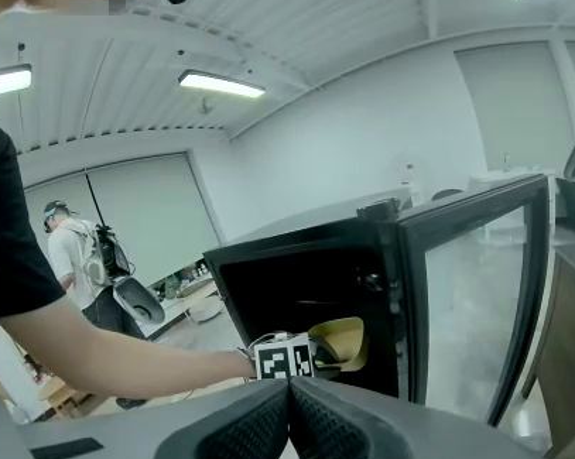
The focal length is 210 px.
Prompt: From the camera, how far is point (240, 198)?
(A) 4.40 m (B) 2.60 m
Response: (A) 4.40 m

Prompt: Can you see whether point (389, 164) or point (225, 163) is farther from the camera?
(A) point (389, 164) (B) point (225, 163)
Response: (B) point (225, 163)

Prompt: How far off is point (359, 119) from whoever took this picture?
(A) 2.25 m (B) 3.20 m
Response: (B) 3.20 m

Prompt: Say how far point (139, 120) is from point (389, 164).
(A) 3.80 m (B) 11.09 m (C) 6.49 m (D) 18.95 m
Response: (A) 3.80 m

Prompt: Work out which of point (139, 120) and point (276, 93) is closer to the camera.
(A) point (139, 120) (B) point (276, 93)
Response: (A) point (139, 120)

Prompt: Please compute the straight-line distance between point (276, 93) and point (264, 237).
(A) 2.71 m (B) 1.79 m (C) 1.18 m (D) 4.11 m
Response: (D) 4.11 m

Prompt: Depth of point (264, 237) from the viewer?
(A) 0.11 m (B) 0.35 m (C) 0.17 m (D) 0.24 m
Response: (B) 0.35 m

